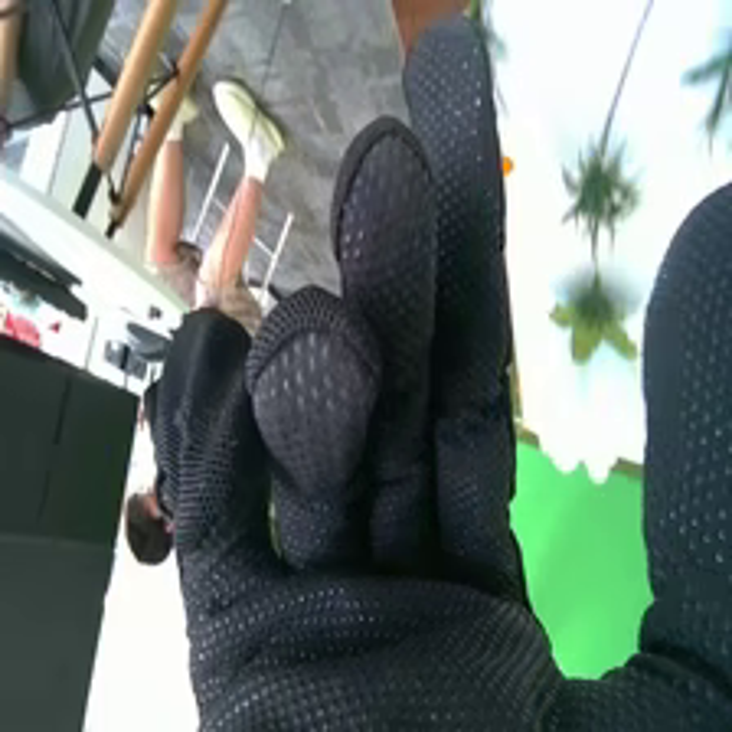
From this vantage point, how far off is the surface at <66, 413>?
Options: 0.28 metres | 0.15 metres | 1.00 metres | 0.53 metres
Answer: 0.53 metres
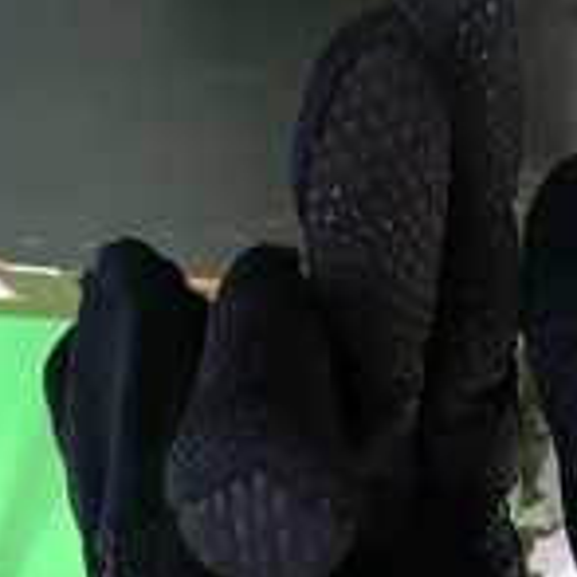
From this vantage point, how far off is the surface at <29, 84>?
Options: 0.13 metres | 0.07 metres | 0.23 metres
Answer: 0.13 metres
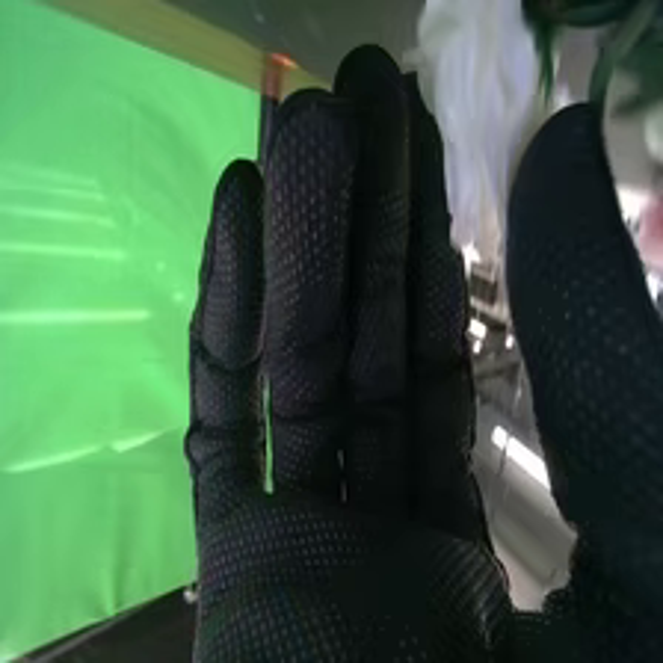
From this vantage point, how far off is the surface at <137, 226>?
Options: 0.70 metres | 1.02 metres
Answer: 1.02 metres
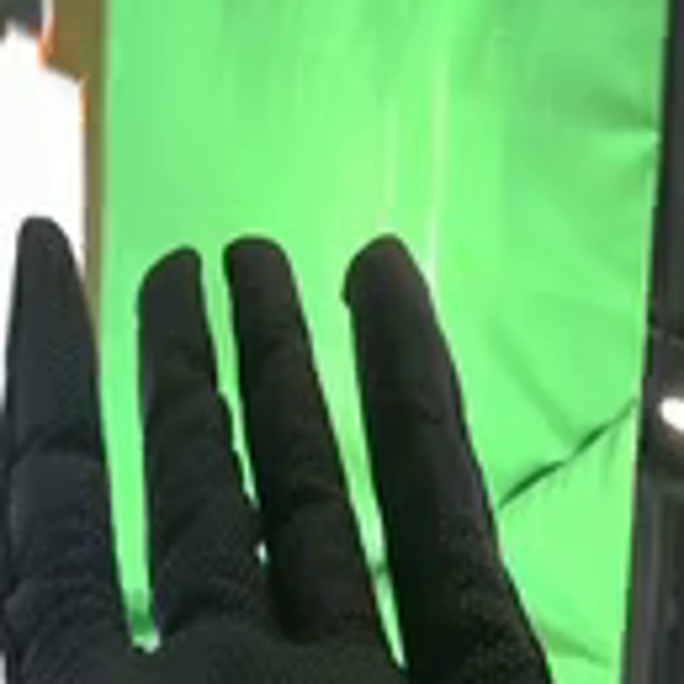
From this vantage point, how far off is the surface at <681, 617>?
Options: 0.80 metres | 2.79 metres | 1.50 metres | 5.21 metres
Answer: 2.79 metres
